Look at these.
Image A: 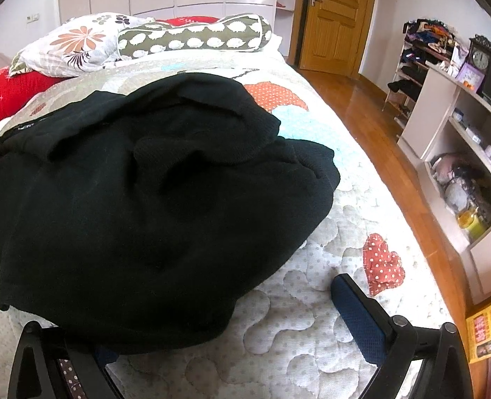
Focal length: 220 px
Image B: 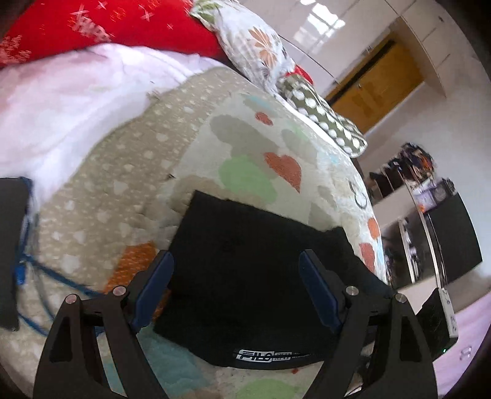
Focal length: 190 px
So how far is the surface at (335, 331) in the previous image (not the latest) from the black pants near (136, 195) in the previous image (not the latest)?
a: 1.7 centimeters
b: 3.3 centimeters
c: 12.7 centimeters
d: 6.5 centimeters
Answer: c
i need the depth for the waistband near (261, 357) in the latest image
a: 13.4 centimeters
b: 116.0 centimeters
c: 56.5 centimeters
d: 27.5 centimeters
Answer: a
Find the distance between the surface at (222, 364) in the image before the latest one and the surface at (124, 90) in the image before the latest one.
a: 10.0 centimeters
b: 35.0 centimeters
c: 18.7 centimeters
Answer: b
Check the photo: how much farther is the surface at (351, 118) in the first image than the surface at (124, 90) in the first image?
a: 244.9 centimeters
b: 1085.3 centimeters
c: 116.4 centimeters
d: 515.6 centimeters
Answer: c
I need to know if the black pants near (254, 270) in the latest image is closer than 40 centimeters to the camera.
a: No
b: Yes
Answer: b
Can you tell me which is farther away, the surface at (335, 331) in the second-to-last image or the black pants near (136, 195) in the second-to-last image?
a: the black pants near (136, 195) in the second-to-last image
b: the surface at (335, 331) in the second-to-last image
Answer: a
